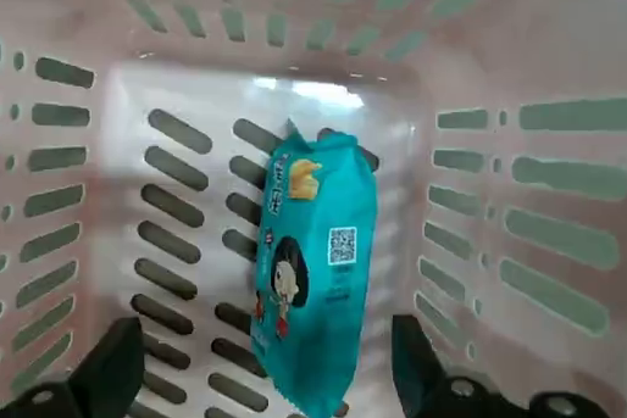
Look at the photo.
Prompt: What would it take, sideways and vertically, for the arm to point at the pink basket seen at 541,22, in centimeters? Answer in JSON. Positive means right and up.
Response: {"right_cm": 7.3, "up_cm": 9.4}

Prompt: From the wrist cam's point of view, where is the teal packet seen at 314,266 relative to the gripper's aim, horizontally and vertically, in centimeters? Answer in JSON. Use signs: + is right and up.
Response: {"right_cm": 1.5, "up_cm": 0.9}

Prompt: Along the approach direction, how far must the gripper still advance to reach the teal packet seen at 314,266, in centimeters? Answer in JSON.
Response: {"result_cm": 3.0}

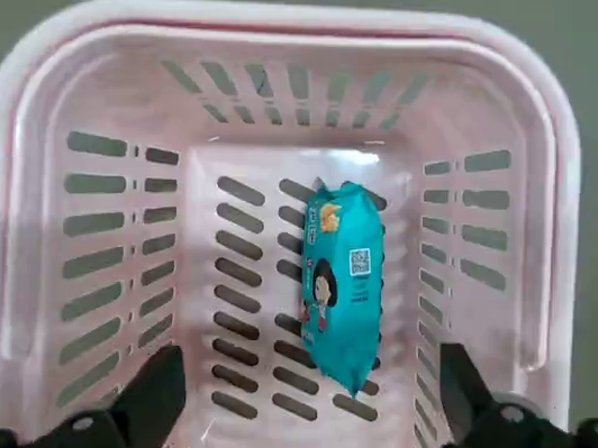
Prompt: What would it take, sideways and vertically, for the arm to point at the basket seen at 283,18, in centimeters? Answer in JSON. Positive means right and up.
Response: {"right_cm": -1.0, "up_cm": 11.3}

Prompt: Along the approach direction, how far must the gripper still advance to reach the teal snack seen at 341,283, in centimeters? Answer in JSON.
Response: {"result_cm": 9.0}

